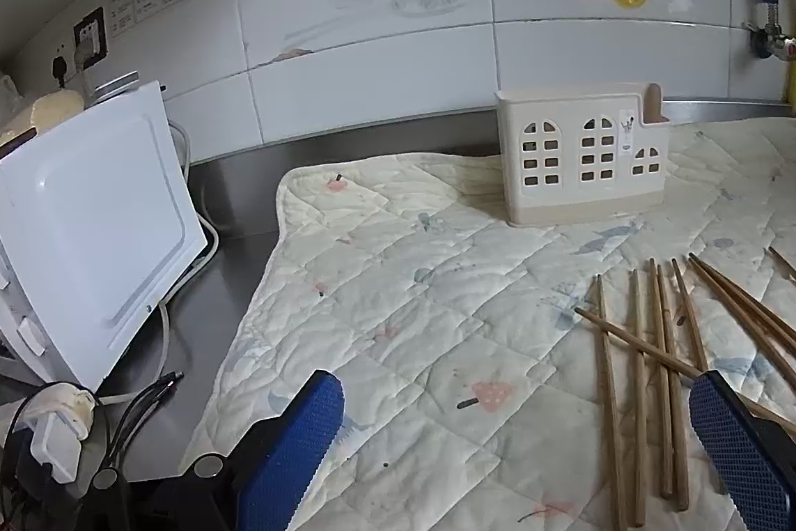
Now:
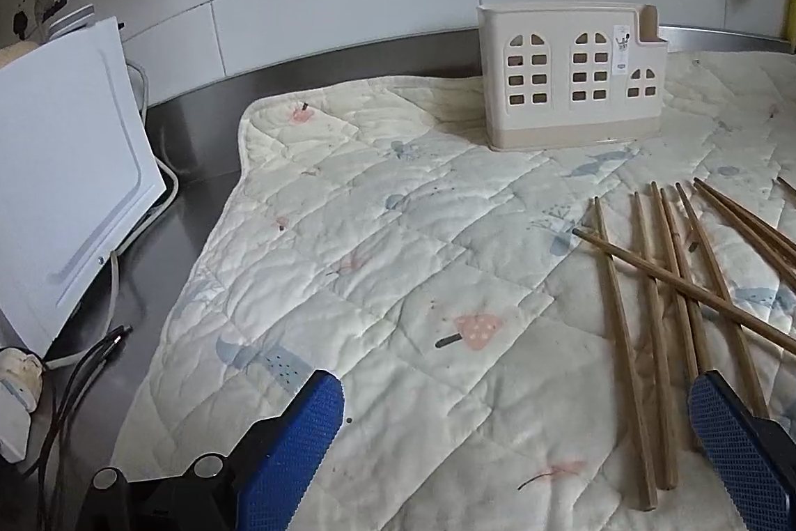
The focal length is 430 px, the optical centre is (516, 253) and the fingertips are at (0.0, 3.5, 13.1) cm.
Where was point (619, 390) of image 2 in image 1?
[604, 447]
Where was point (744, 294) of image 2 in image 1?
[722, 364]
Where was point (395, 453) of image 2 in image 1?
[423, 492]
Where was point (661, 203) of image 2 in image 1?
[656, 280]
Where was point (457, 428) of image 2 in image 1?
[472, 474]
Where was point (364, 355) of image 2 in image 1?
[398, 412]
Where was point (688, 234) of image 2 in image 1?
[678, 309]
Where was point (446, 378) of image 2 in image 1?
[465, 434]
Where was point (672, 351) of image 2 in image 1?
[651, 415]
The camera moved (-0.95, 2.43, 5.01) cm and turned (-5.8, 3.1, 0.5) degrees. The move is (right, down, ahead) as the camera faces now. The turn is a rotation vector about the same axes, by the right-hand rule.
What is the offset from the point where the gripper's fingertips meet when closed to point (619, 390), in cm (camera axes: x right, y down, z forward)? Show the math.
Same point in image 1: (604, 447)
Lens distortion: too large to triangulate
Depth ~ 19.7 cm
Right of the camera ~ 5.0 cm
Down from the camera ~ 6.6 cm
From the fingertips = (right, down, depth) - fingertips = (5.0, 6.6, 19.7) - (0.0, 3.5, 13.1) = (5.0, 3.1, 6.6) cm
Is that point where the fingertips would close? no
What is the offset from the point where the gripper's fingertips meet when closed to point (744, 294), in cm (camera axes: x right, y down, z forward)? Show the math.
Same point in image 1: (722, 364)
Lens distortion: significant, but it mostly cancels in the depth
Corrected for the turn = (722, 364) rotated by (5.8, -3.1, -0.5) degrees = (691, 315)
Parallax in x = 691 - 744 = -53 px
Pixels from centre = 691 - 516 = 175 px
Depth = (focal length * move right - pixels from centre * move ahead) / parallax = (430 * (-0.95) - 175 * 5.01) / (-53) = (-408.5 - 876.75) / (-53) = -1285.25 / (-53) = 24.2 cm
Right of the camera ~ 14.2 cm
Down from the camera ~ 2.5 cm
From the fingertips = (right, down, depth) - fingertips = (14.2, 2.5, 24.2) - (0.0, 3.5, 13.1) = (14.2, -1.0, 11.1) cm
Is that point where the fingertips would close? no
